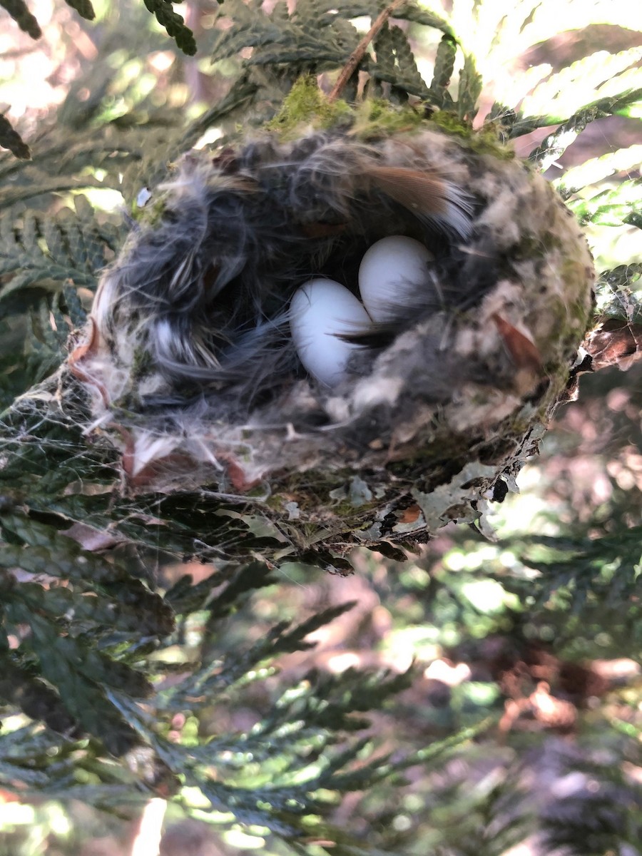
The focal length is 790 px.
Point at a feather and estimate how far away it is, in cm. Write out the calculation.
Position in the image: (424, 196)
Endpoints: (368, 167), (470, 218)
Size in pixels = sqrt((470 - 368)^2 + (218 - 167)^2) = 114 px
Real size ≈ 1.3 cm
Depth = focal length * real size / size in pixels = 790 * 1.3 / 114 = 9.0 cm
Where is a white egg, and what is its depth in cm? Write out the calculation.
Position in the image: (325, 327)
Endpoints: (324, 279), (327, 385)
Size in pixels = sqrt((327 - 324)^2 + (385 - 279)^2) = 106 px
Real size ≈ 1.3 cm
Depth = focal length * real size / size in pixels = 790 * 1.3 / 106 = 9.7 cm
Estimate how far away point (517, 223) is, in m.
0.082
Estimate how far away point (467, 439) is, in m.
0.078
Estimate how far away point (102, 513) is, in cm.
9.2
